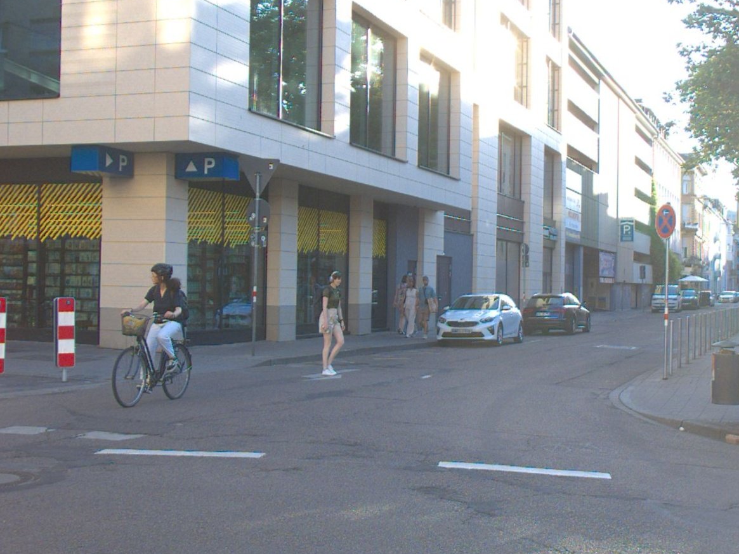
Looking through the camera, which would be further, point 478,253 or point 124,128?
point 478,253

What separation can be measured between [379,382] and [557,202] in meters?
38.4

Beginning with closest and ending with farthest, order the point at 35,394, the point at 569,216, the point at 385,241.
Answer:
the point at 35,394 → the point at 385,241 → the point at 569,216

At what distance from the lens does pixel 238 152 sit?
20437mm

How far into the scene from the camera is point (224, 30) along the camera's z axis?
19876mm

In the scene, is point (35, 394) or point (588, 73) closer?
point (35, 394)

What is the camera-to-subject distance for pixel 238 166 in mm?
20855

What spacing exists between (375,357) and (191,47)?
307 inches

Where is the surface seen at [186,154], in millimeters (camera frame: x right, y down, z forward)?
(-3660, -2339, 20826)

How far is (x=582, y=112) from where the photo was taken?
6048cm

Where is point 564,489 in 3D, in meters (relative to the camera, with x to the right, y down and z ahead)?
(1.52, 1.58, 7.91)

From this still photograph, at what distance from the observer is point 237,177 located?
20878 mm

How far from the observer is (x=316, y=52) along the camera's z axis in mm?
24852

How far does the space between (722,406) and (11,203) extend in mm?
15737

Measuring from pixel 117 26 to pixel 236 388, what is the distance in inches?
308

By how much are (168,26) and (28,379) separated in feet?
22.1

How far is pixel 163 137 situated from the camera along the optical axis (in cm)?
1910

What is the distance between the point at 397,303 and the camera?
31.6 meters

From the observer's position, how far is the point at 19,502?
23.6 feet

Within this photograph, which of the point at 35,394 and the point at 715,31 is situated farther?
the point at 715,31

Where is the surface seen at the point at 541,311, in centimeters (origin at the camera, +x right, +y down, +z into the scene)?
(609, 117, 3601)

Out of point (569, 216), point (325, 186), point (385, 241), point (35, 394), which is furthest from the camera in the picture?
point (569, 216)

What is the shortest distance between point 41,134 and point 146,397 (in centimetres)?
910
